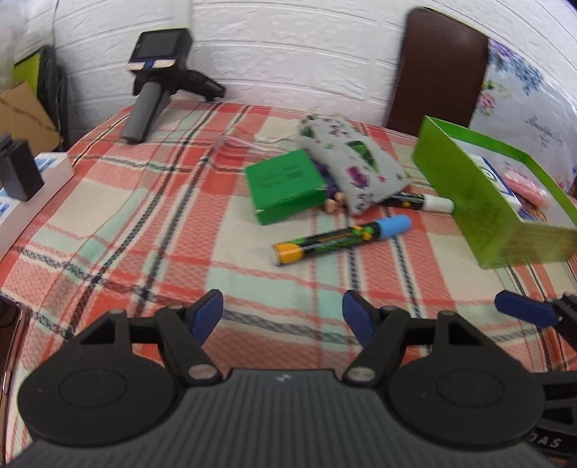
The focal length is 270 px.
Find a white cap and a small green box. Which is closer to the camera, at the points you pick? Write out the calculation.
White cap: at (439, 205), depth ≈ 25.2 cm
Small green box: at (284, 185), depth ≈ 21.2 cm
Compare the depths: 21.2 < 25.2
Closer: small green box
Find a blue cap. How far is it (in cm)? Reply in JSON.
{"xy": [394, 226], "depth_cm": 21.9}
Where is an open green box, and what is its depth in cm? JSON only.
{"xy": [479, 201], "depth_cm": 21.1}
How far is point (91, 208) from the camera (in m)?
0.214
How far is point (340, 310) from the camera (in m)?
0.174
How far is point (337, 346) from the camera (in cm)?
15.4
